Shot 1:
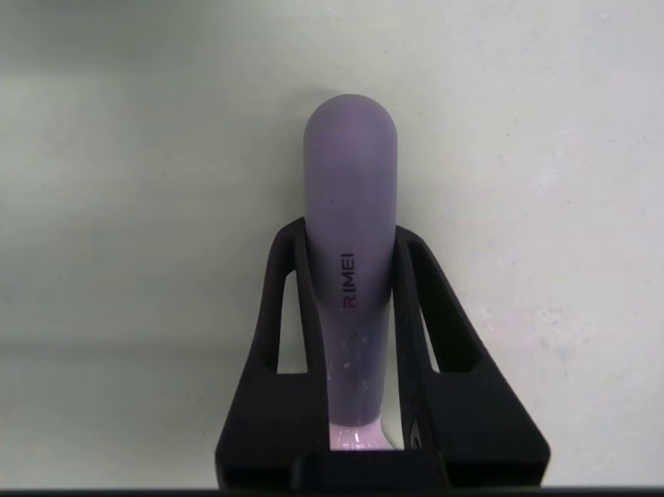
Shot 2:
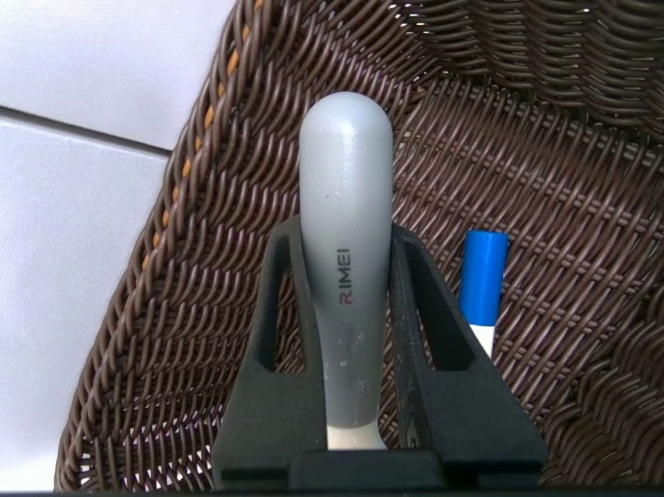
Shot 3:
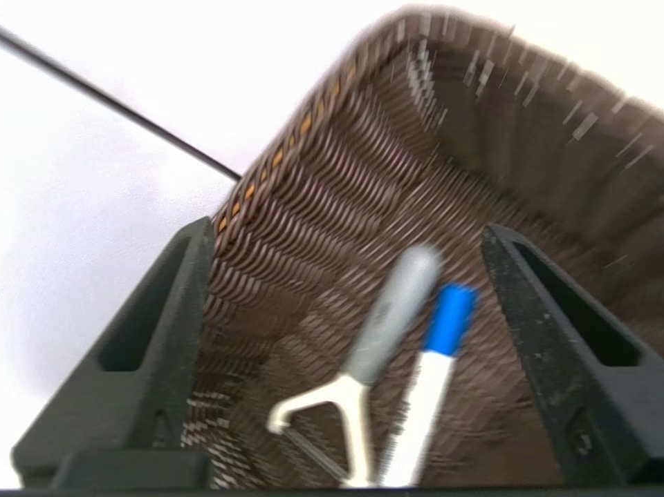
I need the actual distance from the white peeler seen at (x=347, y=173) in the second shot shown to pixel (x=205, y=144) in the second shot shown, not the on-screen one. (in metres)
0.061
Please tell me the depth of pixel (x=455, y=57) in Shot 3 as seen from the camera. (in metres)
0.204
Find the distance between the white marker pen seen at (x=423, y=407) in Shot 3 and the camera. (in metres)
0.241
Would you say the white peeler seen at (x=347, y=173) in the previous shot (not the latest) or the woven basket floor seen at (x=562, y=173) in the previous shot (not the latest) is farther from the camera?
woven basket floor
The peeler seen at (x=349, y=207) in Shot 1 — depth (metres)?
0.129
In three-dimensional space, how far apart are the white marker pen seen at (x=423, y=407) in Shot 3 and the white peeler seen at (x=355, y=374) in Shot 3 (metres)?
0.045
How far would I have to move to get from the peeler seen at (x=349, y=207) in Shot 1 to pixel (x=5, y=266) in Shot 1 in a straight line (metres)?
0.107
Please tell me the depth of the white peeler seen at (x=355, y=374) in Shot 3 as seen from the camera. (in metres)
0.265
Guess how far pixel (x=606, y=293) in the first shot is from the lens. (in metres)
0.141
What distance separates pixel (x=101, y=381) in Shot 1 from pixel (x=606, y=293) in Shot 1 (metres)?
0.160
